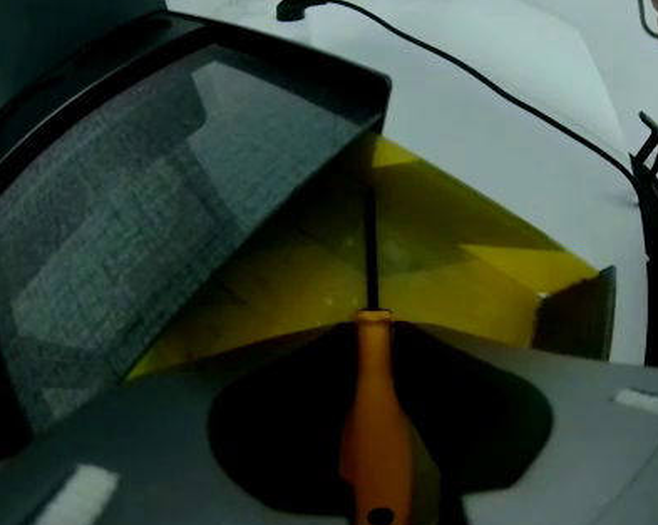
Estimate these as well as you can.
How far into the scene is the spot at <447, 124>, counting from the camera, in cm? around 18.5 centimeters
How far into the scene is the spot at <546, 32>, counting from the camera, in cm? around 33.0 centimeters
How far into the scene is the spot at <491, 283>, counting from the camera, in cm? around 13.0 centimeters
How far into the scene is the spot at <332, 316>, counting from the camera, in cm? around 12.9 centimeters
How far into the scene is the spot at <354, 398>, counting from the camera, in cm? around 11.1 centimeters
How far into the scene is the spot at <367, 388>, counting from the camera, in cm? around 11.0 centimeters
